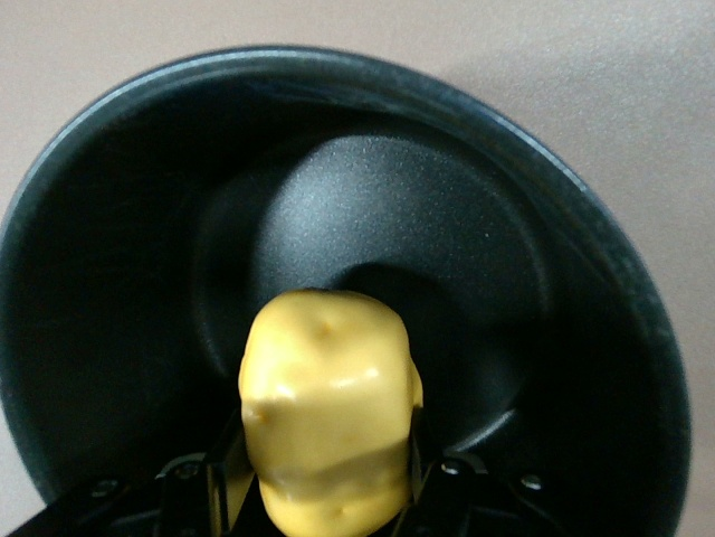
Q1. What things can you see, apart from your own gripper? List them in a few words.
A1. Dark pot, lumpy yellow object, pale surface

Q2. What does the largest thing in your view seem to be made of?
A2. It seems to be made of metal with a dark, speckled coating.

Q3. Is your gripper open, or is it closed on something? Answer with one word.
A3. Closed

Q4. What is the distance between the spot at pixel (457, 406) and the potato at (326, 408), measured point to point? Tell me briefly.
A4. Close to 7.8cm.

